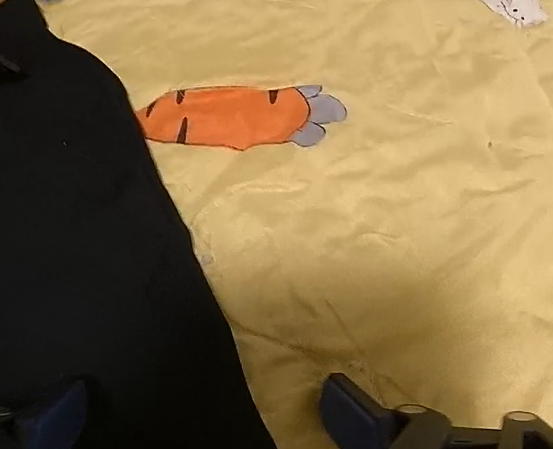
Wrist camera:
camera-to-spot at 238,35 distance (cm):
27
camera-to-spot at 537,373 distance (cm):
15
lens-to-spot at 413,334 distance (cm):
16
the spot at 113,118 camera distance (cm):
22
